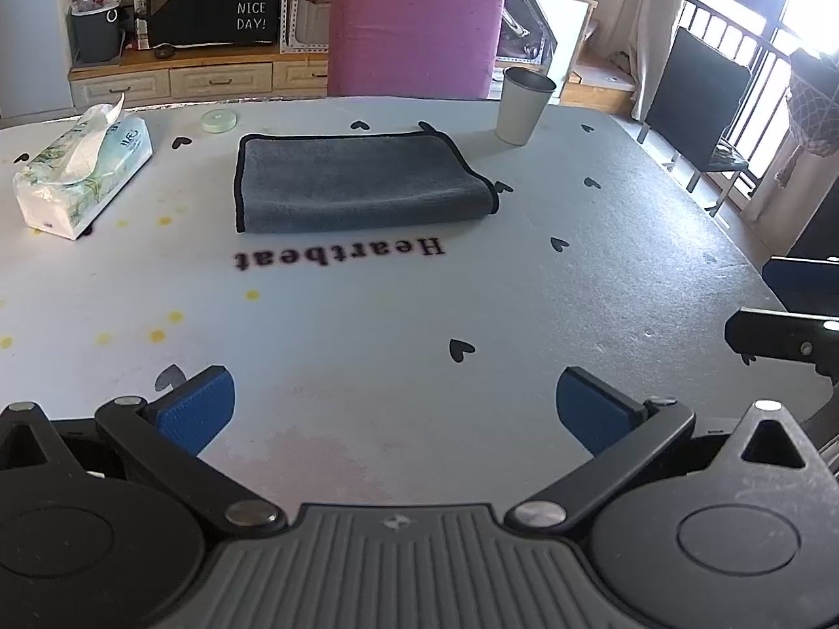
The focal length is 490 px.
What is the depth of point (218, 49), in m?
1.999
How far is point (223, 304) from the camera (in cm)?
42.6
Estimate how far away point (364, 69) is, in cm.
190.8
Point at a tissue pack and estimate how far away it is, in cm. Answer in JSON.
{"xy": [83, 173], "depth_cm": 44.7}
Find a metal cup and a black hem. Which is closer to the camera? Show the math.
Metal cup: at (521, 107), depth ≈ 67.3 cm
Black hem: at (237, 187), depth ≈ 51.6 cm
Comparison: 51.6 < 67.3
Closer: black hem
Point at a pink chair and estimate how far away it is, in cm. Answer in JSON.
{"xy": [417, 32], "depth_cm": 188.4}
